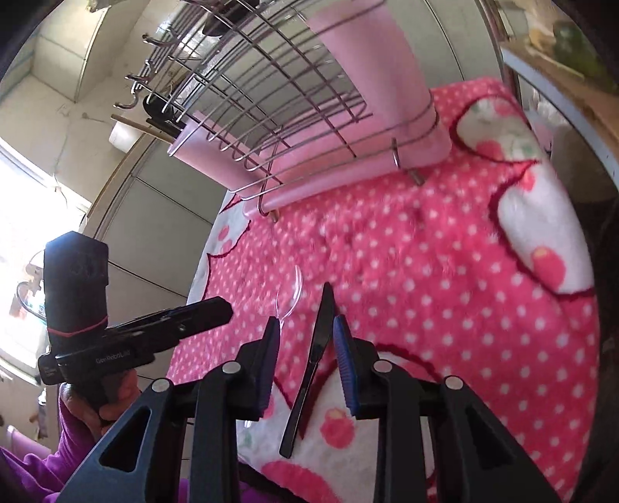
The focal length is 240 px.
**What's the distance from my viewpoint to pixel <465, 106> in centimeters?**
Approx. 18.2 cm.

**Range to pixel <121, 171> in centimeters?**
Approx. 66.9 cm.

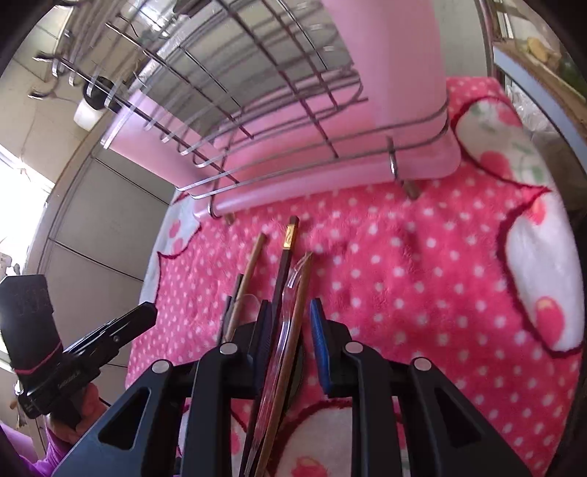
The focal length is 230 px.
**What's the distance from my viewpoint to pixel <245, 427> in centimeters?**
Approx. 14.1 cm.

**Range to pixel <138, 160> in centimeters?**
Approx. 16.3 cm.

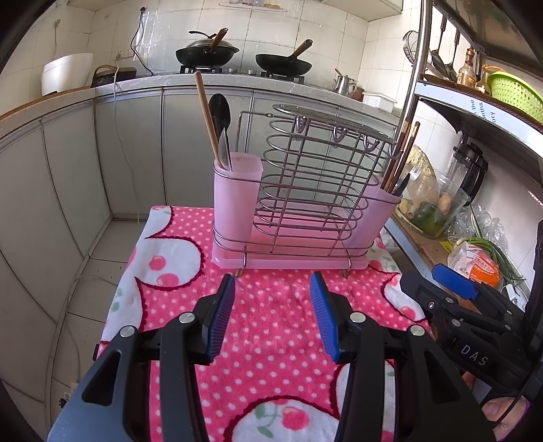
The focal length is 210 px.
**What's the distance from my viewpoint to pixel <252, 348> in centimeters?**
Approx. 22.2 cm.

**Range to pixel <446, 256> in centimeters?**
Approx. 39.2 cm.

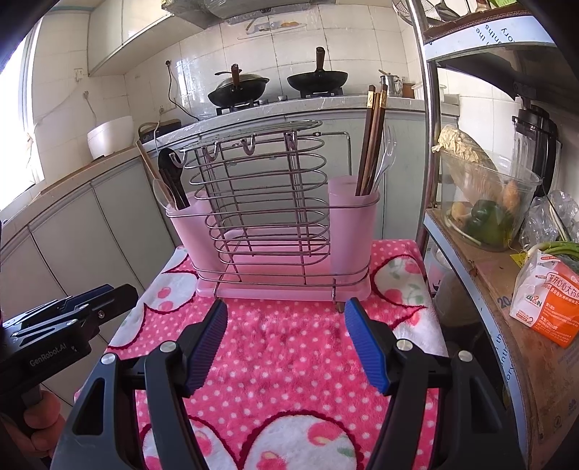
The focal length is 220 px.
**What's the distance from my viewpoint to pixel <184, 71> in centimeters?**
Approx. 107.3 cm.

**Range to pixel <269, 345> in centimeters?**
Approx. 26.9 cm.

